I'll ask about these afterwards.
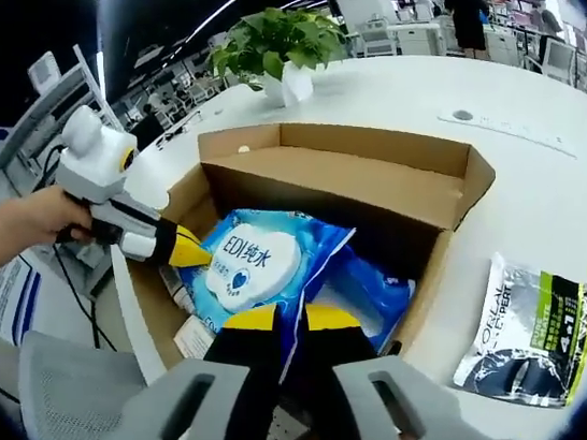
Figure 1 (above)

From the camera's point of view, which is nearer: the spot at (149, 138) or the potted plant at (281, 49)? That would be the potted plant at (281, 49).
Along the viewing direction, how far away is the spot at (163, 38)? About 139.4 inches from the camera.
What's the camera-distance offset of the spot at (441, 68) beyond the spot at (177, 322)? 11.9 inches more distance.
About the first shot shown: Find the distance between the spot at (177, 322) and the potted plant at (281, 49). I'd say 22.8 inches.
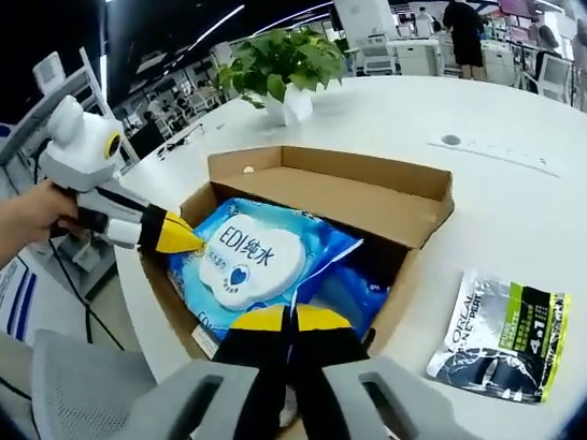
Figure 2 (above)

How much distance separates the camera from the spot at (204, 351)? It's 6.0 inches away.
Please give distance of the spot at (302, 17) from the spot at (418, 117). Around 244.9 inches, point to point.
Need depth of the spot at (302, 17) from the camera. Around 162.6 inches.
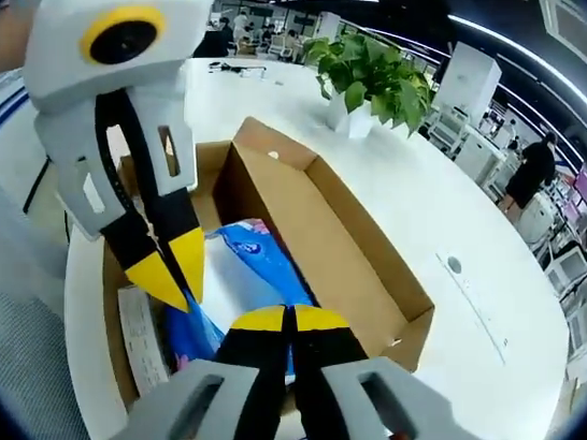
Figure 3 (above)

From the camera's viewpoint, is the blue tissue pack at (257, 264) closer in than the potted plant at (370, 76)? Yep
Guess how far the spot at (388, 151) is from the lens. About 24.2 inches.
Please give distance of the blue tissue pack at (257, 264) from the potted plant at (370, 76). approx 19.7 inches
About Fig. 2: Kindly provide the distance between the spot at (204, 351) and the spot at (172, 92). Straight line: 269.1 inches.
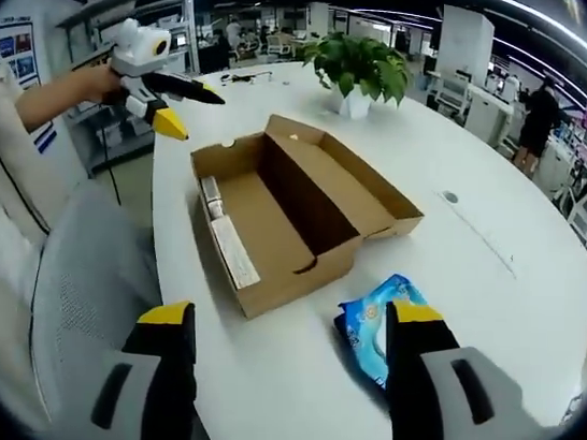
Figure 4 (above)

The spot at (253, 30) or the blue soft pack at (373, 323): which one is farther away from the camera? The spot at (253, 30).
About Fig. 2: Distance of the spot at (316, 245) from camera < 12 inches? Yep
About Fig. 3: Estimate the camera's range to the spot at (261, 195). Its depth is about 8.7 inches.
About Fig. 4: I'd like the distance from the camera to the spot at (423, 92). The depth is 133.8 inches.
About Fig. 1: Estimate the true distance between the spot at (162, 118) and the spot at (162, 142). Roughly 189.7 inches in a straight line.
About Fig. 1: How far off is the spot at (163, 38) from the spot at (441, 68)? Roughly 246.5 inches.
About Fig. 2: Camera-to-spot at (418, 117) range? About 17.4 inches from the camera.
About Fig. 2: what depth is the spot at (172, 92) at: 193.7 inches.
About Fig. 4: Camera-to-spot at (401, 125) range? That's 27.0 inches.
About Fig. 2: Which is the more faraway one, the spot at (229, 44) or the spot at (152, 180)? The spot at (229, 44) is further.
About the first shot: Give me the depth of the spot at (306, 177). Maybe 7.4 inches.
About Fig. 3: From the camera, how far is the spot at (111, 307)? 4.7 inches or so.
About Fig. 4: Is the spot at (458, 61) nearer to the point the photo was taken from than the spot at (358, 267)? Nope
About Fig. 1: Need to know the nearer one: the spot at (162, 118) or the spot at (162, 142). The spot at (162, 142) is nearer the lens.
